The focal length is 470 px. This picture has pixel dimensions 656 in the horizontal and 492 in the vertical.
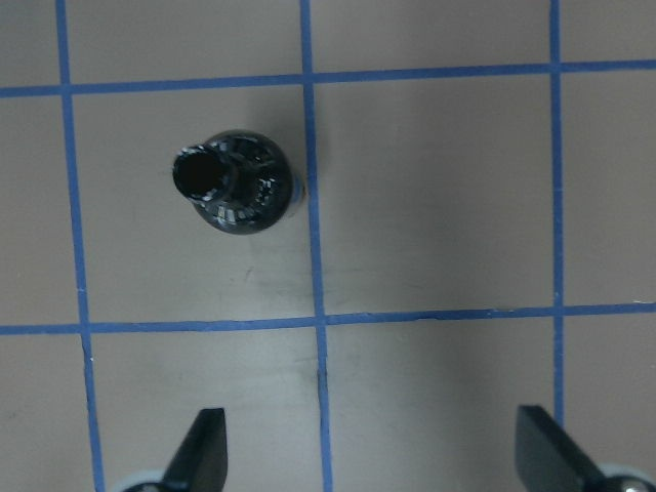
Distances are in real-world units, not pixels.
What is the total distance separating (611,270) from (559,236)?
0.064 meters

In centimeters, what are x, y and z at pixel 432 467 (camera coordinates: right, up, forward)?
(10.4, -23.3, 49.5)

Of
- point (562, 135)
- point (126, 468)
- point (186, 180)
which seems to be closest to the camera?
point (186, 180)

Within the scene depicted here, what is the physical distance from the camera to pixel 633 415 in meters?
0.488

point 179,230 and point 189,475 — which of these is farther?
point 179,230

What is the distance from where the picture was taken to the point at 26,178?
47.6cm

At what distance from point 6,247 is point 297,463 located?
1.225 ft

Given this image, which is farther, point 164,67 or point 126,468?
point 126,468

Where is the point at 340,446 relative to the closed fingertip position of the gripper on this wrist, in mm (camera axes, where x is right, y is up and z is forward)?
(-3, -151, 334)

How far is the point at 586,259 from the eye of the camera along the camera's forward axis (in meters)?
0.475

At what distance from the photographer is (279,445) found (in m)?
0.495

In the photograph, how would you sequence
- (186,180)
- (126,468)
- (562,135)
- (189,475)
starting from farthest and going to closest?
(126,468)
(562,135)
(186,180)
(189,475)

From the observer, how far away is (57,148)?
1.554ft

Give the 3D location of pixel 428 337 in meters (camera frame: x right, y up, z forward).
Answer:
(0.098, -0.095, 0.484)

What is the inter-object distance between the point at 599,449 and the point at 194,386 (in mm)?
426

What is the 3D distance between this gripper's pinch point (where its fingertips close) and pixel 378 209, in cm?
32.9

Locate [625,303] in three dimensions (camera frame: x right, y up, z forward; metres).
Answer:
(0.297, -0.060, 0.478)

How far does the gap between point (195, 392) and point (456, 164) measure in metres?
0.353

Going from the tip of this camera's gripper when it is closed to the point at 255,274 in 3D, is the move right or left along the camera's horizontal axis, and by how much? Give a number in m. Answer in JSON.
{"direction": "left", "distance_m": 0.090}

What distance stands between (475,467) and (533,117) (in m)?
0.363

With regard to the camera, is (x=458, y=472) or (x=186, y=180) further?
(x=458, y=472)

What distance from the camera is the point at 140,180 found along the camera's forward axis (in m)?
0.475

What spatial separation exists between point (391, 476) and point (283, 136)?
14.46 inches

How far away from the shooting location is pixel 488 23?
45.8cm

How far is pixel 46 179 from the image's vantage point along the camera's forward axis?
0.476m

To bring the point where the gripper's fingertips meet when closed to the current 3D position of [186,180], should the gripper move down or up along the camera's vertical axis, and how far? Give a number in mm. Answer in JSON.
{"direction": "up", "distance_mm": 89}

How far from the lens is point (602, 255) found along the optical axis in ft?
1.557
